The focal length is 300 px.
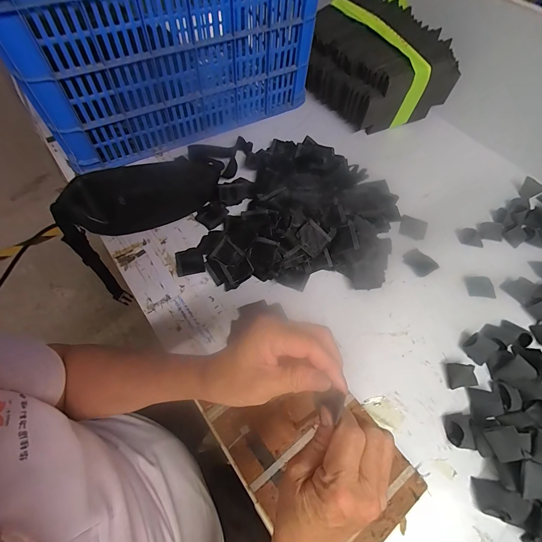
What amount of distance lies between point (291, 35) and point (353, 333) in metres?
0.627

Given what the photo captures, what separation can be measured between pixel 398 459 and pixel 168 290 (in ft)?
1.382

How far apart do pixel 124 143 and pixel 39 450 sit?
59.1cm

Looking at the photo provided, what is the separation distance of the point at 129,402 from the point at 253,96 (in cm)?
69.5

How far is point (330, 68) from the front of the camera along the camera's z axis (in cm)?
69.9

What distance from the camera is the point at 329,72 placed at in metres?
0.706

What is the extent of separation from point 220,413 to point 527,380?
17.30 inches

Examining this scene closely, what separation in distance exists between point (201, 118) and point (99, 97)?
21.6 centimetres

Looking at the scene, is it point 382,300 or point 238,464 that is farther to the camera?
point 382,300

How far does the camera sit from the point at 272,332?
0.716ft

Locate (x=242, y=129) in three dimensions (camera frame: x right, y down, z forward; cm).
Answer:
(-7.2, -35.1, 74.1)

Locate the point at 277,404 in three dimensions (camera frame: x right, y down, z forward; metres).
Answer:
(0.010, 0.184, 0.411)

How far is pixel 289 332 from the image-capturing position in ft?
0.711

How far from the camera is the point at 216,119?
0.724 m

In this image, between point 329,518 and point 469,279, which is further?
point 469,279

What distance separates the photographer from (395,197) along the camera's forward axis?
2.033 feet

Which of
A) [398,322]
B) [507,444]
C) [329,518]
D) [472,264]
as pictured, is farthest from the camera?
[472,264]

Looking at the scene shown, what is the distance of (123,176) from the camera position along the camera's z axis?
556mm

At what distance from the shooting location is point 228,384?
222 mm

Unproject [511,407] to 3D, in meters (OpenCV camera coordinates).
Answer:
(0.345, 0.195, 0.427)

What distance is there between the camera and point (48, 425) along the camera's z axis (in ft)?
0.780

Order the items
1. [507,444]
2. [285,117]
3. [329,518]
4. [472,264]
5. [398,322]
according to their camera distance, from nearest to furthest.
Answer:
[329,518]
[507,444]
[398,322]
[472,264]
[285,117]

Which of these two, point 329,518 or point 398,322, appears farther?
point 398,322
